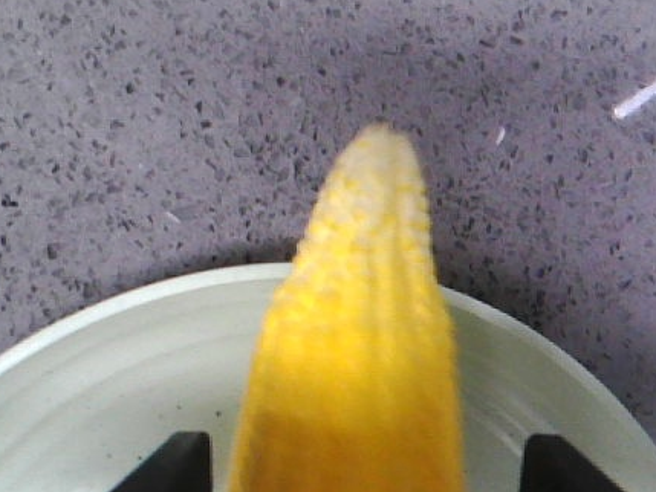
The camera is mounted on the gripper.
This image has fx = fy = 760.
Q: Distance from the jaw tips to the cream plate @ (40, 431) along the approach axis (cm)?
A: 4.1 cm
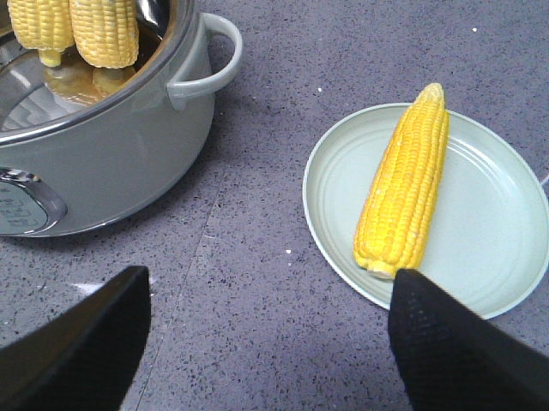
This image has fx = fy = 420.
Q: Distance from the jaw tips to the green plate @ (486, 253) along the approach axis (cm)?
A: 19.9 cm
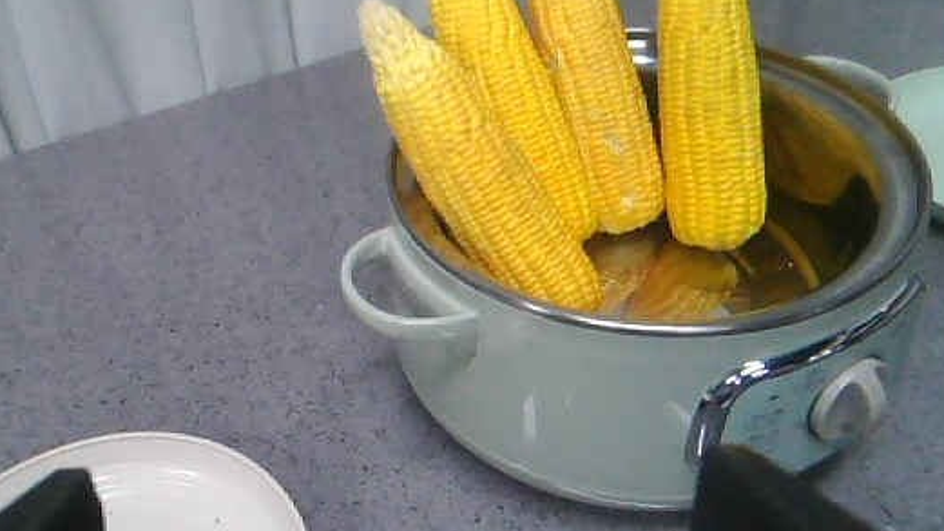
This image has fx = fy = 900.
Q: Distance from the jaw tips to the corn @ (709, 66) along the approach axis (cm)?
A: 34.3 cm
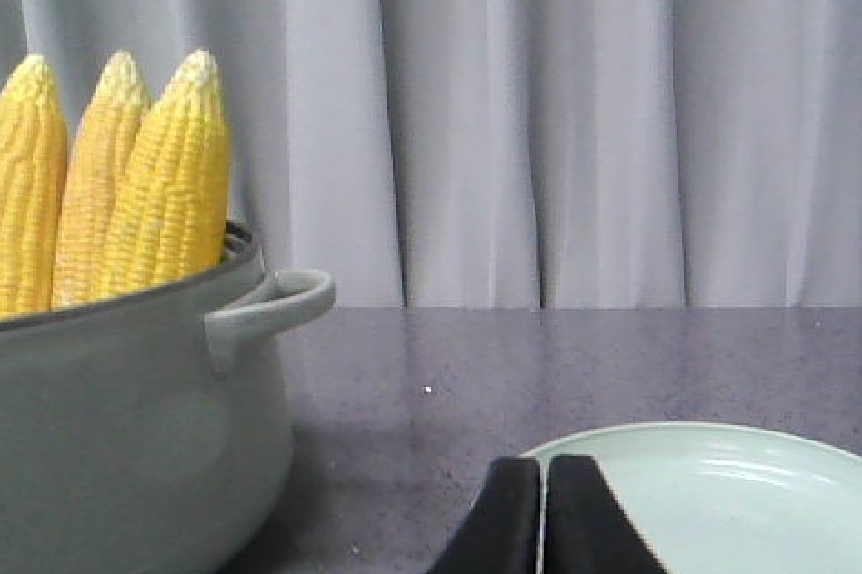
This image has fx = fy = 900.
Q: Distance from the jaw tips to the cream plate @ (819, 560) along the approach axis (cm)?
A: 21.0 cm
